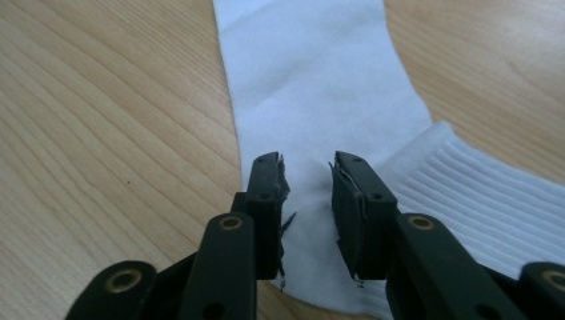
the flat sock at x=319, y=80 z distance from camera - 137 mm.
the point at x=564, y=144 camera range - 115 mm.
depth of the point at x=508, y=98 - 125 mm.
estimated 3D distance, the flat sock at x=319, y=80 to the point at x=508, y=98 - 82 mm.
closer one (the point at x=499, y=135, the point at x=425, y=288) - The point at x=425, y=288.
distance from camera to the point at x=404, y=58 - 137 mm.
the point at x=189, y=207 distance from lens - 122 mm.
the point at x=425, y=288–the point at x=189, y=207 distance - 95 mm.
